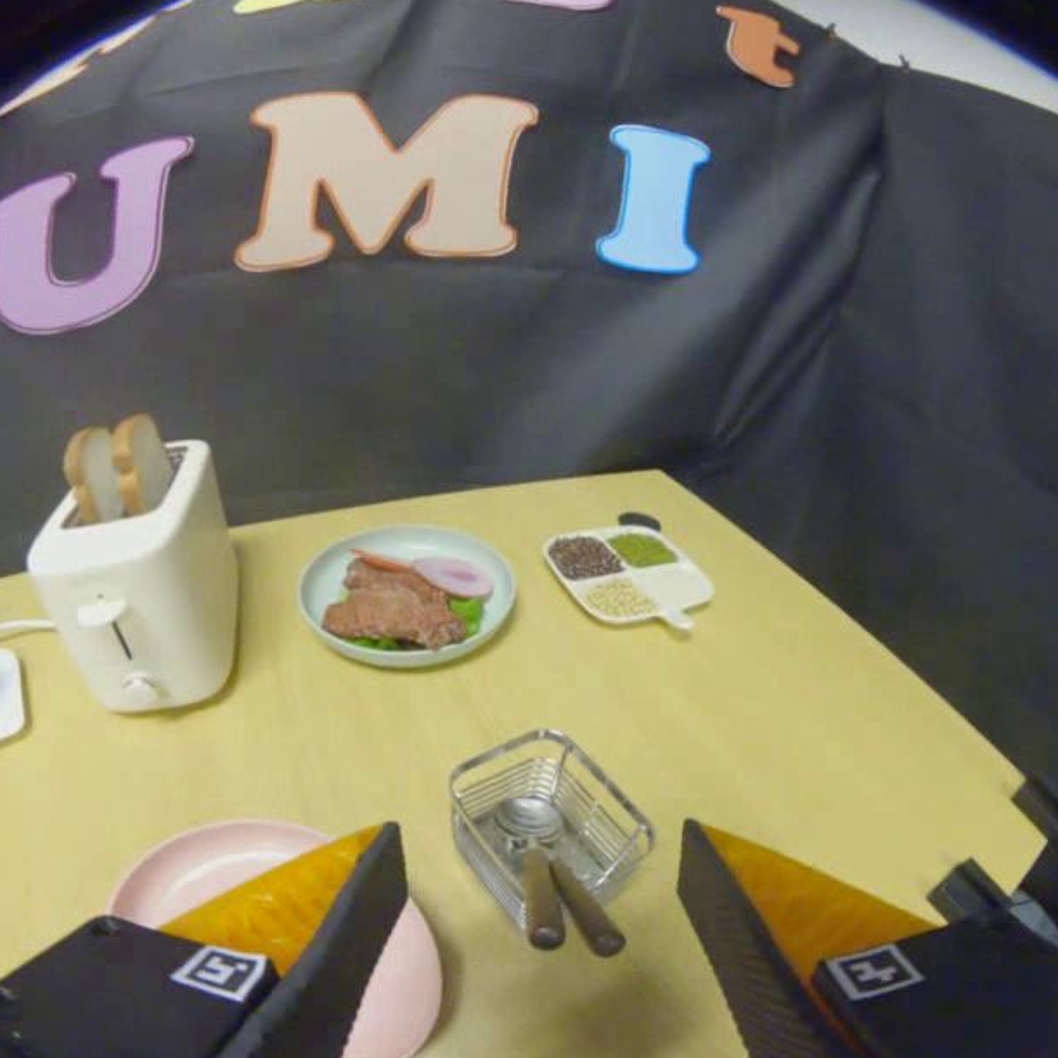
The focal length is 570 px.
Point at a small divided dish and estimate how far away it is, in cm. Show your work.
Position in the image: (629, 575)
Endpoints: (551, 569), (712, 582)
Apparent span = √((712 − 551)² + (582 − 569)²) = 162 px
True span ≈ 17.3 cm
Depth = focal length × true span / apparent span = 570 × 17.3 / 162 = 60.9 cm
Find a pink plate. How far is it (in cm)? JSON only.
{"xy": [212, 868], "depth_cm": 26.6}
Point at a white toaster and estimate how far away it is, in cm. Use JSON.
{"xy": [142, 591], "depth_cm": 29.6}
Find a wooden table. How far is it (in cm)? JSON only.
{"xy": [792, 729], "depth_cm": 45.2}
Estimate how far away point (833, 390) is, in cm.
88.1
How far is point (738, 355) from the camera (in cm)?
80.2
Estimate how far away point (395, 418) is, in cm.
68.9
